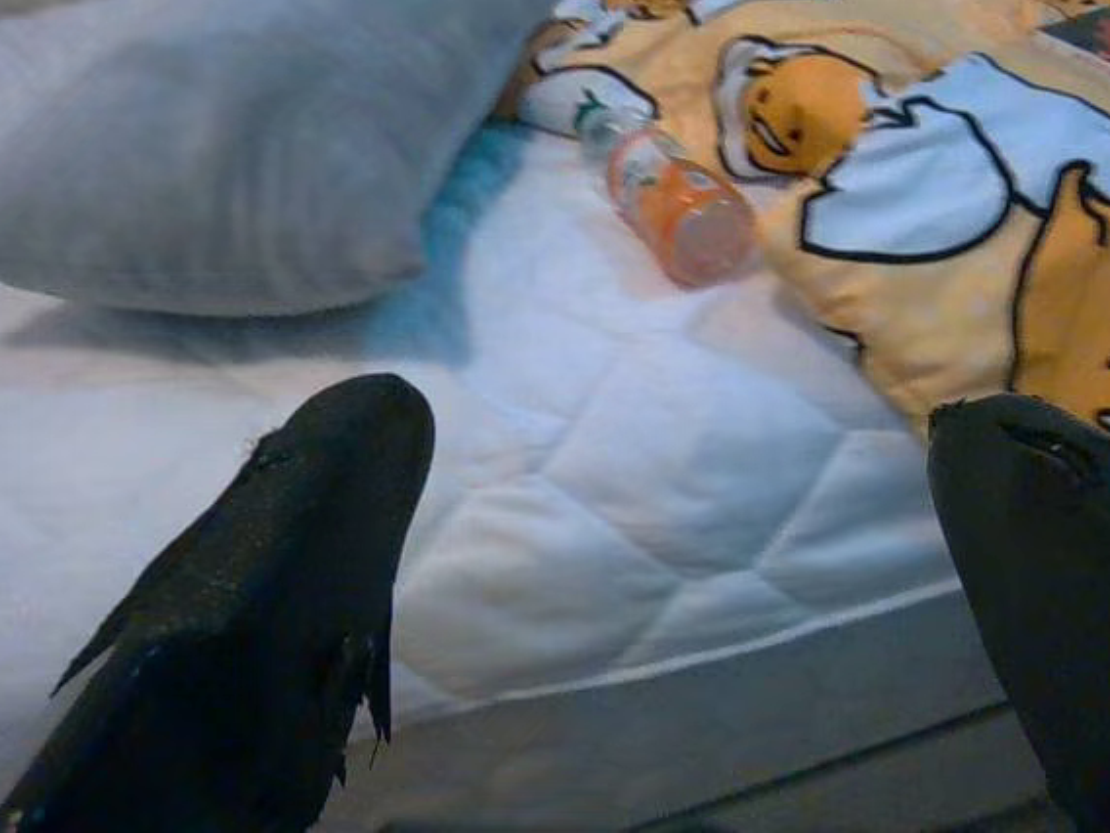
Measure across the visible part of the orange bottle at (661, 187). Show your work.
True size ≈ 5.5 cm
Edges: (621, 219), (694, 162)
Size in pixels = √((694 - 621)² + (219 - 162)²) = 93 px
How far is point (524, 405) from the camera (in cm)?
39.1
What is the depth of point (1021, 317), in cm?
35.8
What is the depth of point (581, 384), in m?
0.397
